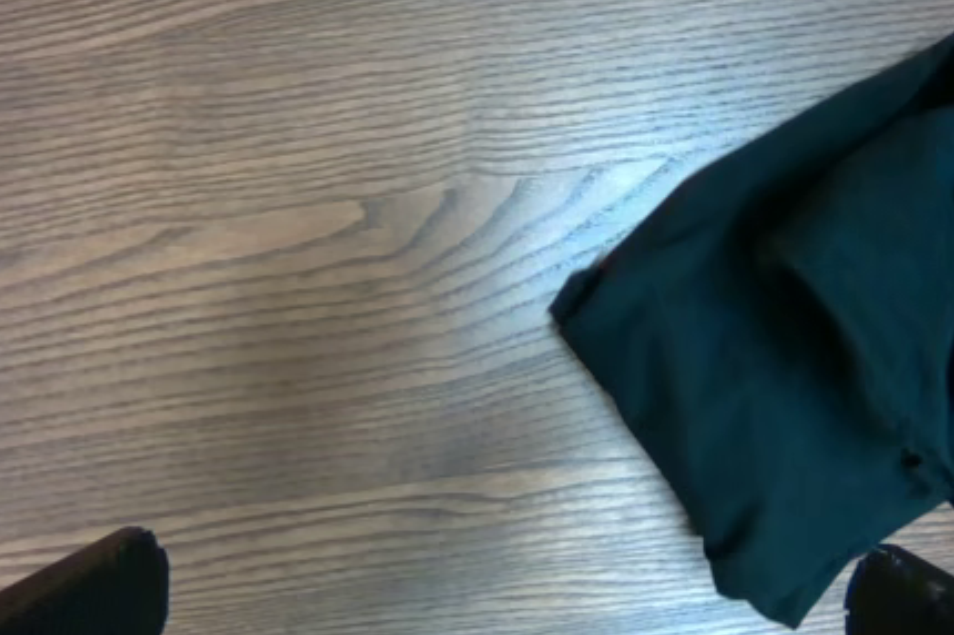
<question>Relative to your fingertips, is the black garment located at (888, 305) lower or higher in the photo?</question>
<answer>higher</answer>
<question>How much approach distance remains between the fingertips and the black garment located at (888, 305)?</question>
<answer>124 mm</answer>
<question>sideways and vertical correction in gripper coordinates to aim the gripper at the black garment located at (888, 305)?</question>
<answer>right by 113 mm and down by 20 mm</answer>
